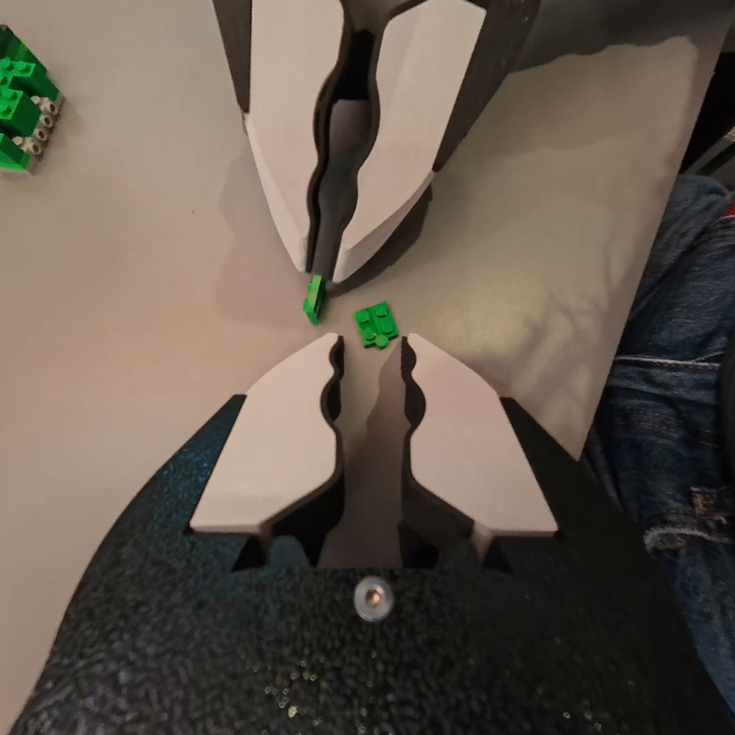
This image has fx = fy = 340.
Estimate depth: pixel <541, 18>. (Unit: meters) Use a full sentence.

Relative to the camera, pixel <541, 18> sits at a depth of 0.184m.

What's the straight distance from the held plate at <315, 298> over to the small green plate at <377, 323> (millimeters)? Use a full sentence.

Measured point to point, the held plate at <315, 298> and the small green plate at <377, 323> are 29mm apart.

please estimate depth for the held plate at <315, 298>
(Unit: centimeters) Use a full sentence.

The z-distance from the camera to the held plate at <315, 298> is 13.4cm.

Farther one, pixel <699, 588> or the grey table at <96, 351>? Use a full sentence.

In this photo, of pixel <699, 588> and the grey table at <96, 351>, the more distant one is pixel <699, 588>.

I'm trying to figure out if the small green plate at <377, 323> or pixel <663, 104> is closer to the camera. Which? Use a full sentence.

Between the small green plate at <377, 323> and pixel <663, 104>, the lens is nearest to the small green plate at <377, 323>.

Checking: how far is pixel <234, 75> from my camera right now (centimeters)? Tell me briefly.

The z-distance from the camera to pixel <234, 75> is 10.1cm.

